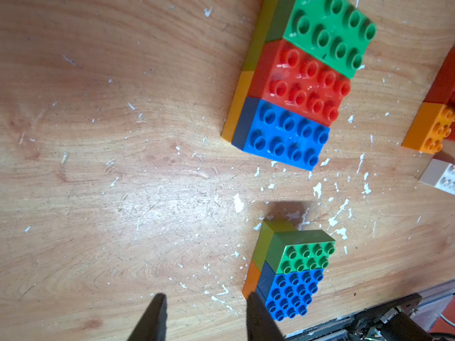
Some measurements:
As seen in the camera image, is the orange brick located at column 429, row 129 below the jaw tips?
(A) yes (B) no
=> B
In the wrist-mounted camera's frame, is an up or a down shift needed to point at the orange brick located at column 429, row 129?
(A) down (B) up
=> B
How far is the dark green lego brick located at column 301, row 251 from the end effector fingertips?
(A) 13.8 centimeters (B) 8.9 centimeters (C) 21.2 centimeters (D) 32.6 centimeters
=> A
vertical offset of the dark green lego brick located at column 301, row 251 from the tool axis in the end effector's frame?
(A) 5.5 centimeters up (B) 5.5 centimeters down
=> B
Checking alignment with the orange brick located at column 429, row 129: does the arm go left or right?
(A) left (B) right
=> B
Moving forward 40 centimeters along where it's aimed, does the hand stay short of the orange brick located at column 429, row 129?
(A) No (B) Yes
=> A
